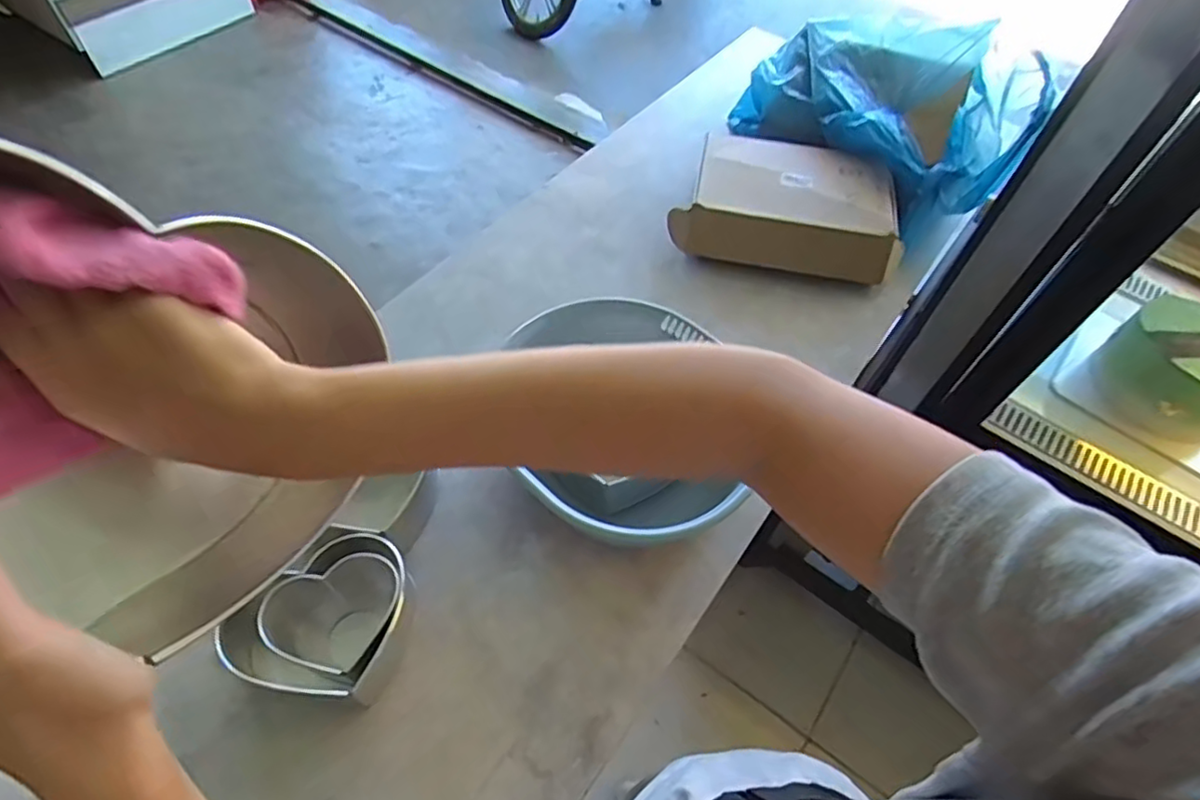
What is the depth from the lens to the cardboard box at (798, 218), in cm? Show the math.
Edge pixels: (669, 211), (902, 248)
True span across the view ≈ 36.5 cm
Apparent span = √((902 - 669)² + (248 - 211)²) = 236 px
Focal length ≈ 640 px
Distance from the camera = focal length · true span / apparent span = 640 · 36.5 / 236 = 99.0 cm
